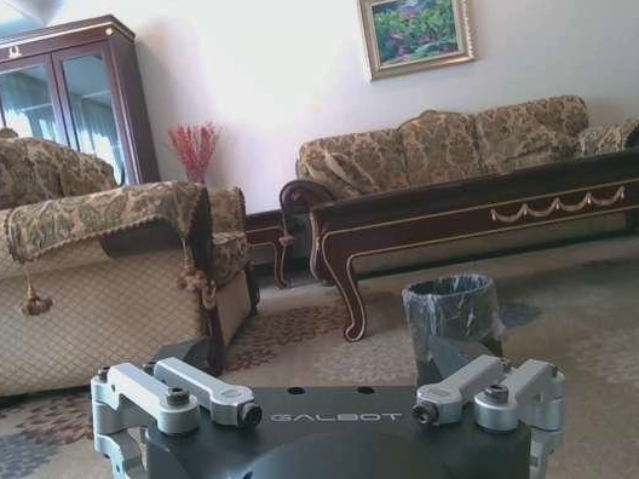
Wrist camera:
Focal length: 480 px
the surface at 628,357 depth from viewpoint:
1.23 metres.
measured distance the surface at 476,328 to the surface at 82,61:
3.34 metres.
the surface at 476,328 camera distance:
1.12 metres.
